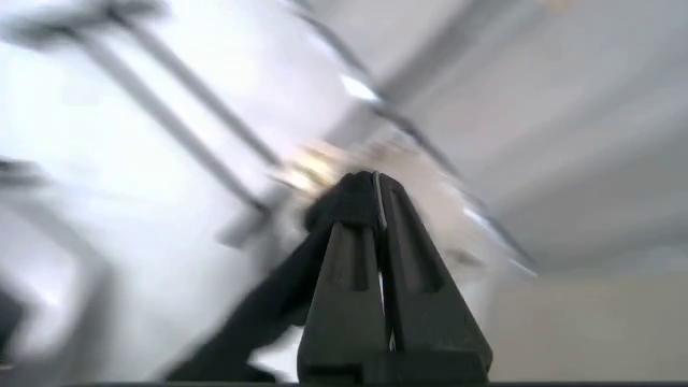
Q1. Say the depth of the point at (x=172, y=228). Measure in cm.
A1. 90cm

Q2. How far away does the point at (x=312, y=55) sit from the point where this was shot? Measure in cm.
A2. 147cm

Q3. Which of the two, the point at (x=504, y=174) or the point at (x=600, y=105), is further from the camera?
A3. The point at (x=504, y=174)

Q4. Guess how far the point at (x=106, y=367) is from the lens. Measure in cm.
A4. 72cm

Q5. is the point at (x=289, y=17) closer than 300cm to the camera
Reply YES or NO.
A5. YES

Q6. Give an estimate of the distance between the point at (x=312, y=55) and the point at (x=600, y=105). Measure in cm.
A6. 112cm

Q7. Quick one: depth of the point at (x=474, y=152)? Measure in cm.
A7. 159cm

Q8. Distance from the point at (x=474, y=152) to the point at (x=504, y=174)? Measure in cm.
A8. 17cm

